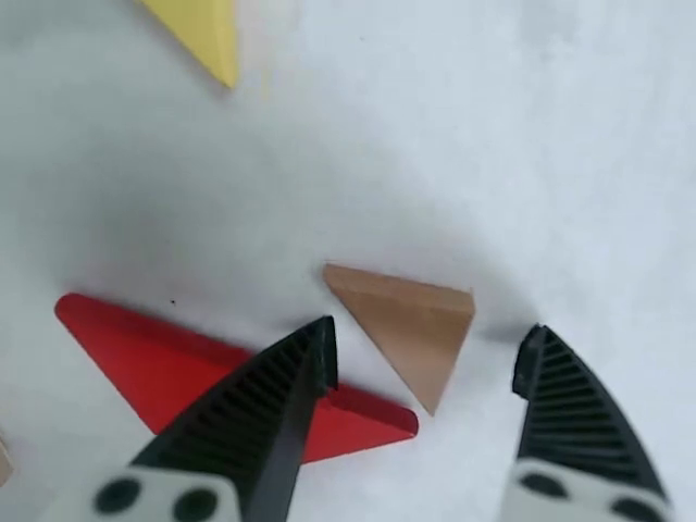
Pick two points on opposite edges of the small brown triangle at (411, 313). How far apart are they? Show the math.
Actual size ≈ 2.1 cm
Endpoints: (374, 343), (445, 287)
Apparent size = √((445 - 374)² + (343 - 287)²) = 90 px
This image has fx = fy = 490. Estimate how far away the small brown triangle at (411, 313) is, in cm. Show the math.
Distance = focal length × actual size / apparent size = 490 × 2.1 / 90 = 11.4 cm
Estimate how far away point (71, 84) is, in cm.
9.6
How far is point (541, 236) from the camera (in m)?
0.105
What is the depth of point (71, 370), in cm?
13.6
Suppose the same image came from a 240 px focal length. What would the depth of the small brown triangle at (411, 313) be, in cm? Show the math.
Distance = focal length × actual size / apparent size = 240 × 2.1 / 90 = 5.6 cm
